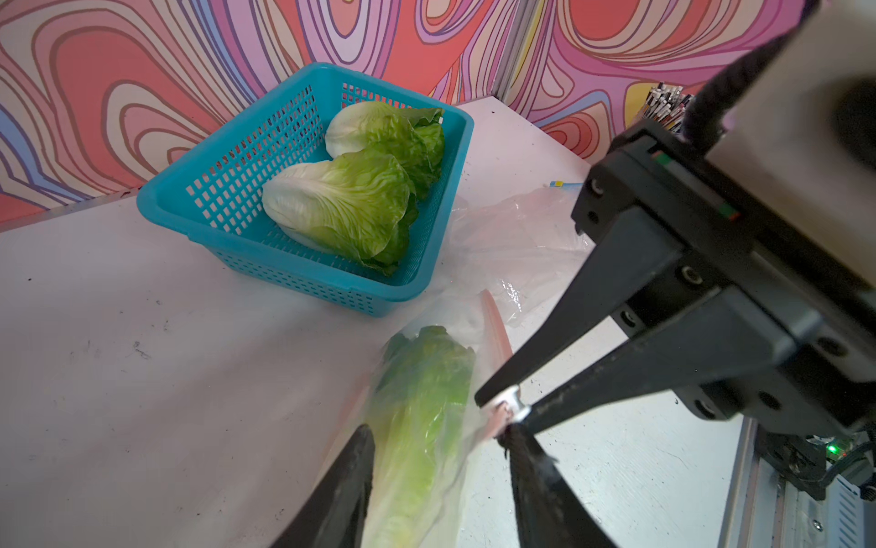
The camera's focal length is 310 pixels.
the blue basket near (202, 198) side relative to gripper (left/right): Left
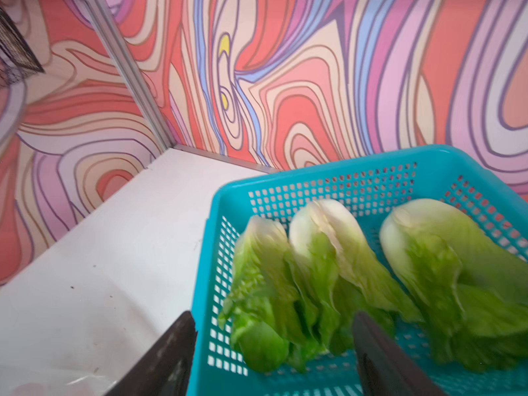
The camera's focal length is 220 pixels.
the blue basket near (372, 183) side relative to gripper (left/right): Right
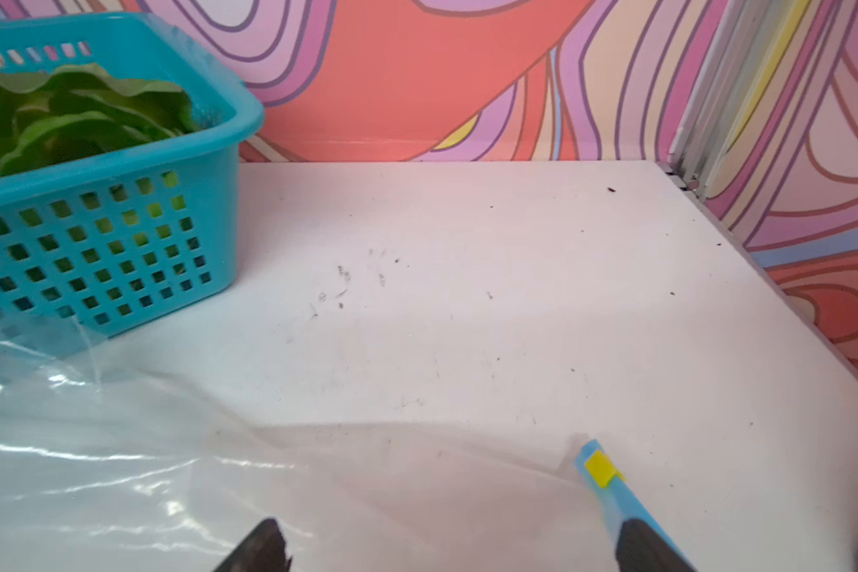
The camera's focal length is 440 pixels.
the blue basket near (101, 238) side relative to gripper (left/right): Left
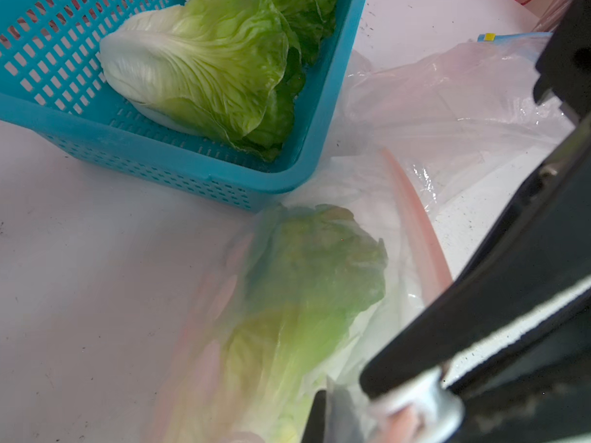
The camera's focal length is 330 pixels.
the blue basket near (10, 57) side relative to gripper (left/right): Left
